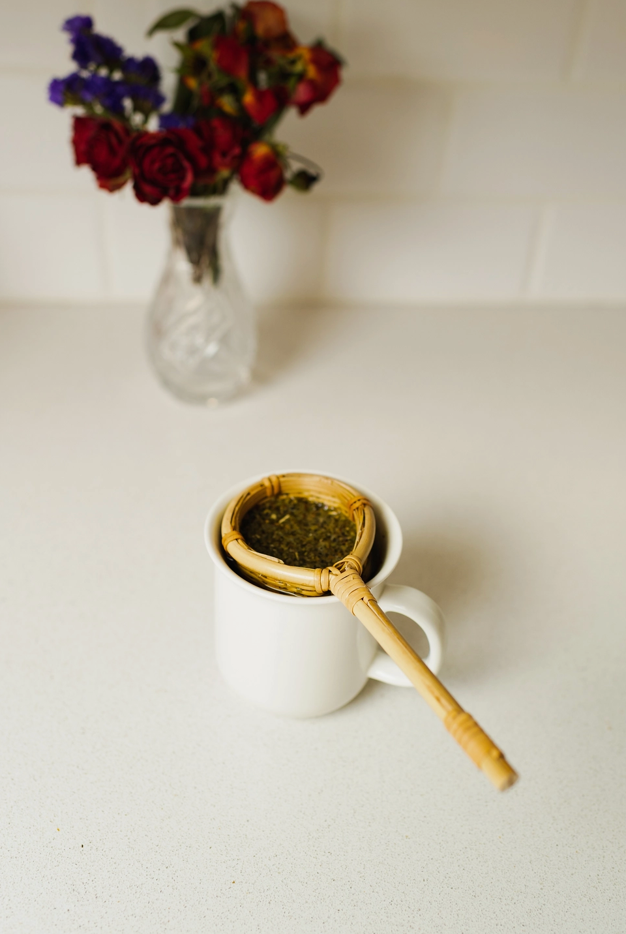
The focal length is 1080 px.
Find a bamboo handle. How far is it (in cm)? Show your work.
Position in the image: (424, 679)
Endpoints: (336, 574), (510, 786)
Apparent span = √((510 − 336)² + (786 − 574)²) = 274 px
Real span ≈ 10.4 cm
Depth = focal length × real span ÷ apparent span = 1080 × 10.4 ÷ 274 = 41.0 cm
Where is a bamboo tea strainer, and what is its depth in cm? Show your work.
Position in the image: (353, 600)
Endpoints: (255, 484), (513, 782)
Apparent span = √((513 − 255)² + (782 − 484)²) = 394 px
Real span ≈ 16.8 cm
Depth = focal length × real span ÷ apparent span = 1080 × 16.8 ÷ 394 = 46.1 cm
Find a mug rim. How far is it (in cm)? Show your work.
Position in the image: (286, 597)
Endpoints: (204, 535), (402, 539)
Apparent span = √((402 − 204)² + (539 − 535)²) = 198 px
Real span ≈ 9.2 cm
Depth = focal length × real span ÷ apparent span = 1080 × 9.2 ÷ 198 = 50.2 cm
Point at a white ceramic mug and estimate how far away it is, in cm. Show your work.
Position in the image: (309, 629)
Endpoints: (216, 631), (442, 628)
Apparent span = √((442 − 216)² + (631 − 628)²) = 226 px
Real span ≈ 10.2 cm
Depth = focal length × real span ÷ apparent span = 1080 × 10.2 ÷ 226 = 48.7 cm
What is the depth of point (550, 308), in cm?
94.8
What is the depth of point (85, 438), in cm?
71.3
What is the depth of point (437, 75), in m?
0.82
